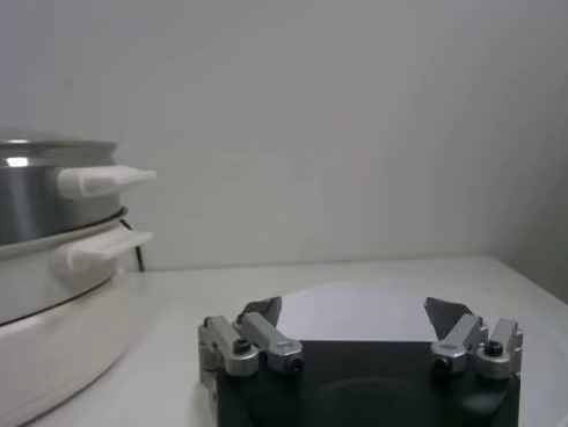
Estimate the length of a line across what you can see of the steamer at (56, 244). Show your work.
Actual size ≈ 21.6 cm
Edge pixels: (56, 137), (56, 403)
Size in the image = 403 - 137 = 266 px
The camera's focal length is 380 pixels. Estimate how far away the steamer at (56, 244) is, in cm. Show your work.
Depth = focal length · actual size / size in the image = 380 · 21.6 / 266 = 30.9 cm
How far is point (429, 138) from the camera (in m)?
0.655
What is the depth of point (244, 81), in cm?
61.8
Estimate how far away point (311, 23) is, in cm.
60.4
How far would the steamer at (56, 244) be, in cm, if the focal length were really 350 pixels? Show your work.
Depth = focal length · actual size / size in the image = 350 · 21.6 / 266 = 28.4 cm
